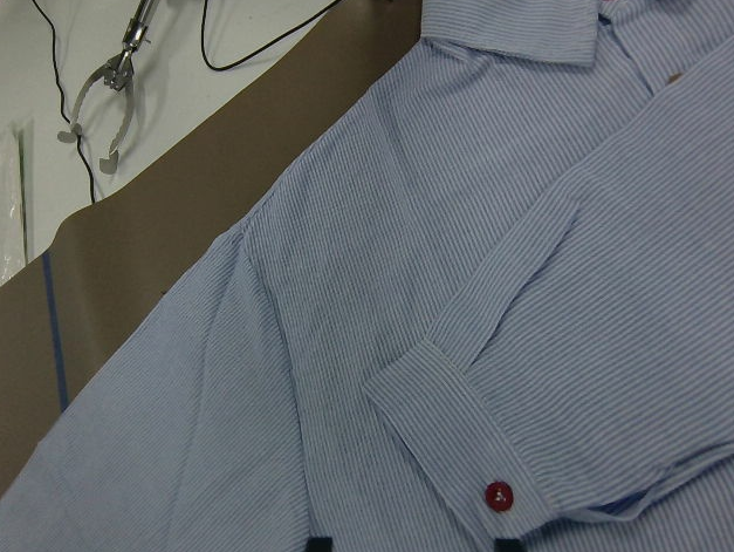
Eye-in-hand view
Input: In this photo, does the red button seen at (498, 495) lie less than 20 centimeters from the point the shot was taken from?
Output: Nope
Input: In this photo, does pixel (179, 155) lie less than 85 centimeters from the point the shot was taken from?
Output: Yep
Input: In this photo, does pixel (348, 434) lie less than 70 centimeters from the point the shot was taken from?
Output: Yep
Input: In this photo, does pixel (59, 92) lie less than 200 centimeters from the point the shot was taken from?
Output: Yep
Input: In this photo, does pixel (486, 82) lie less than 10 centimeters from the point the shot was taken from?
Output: Nope
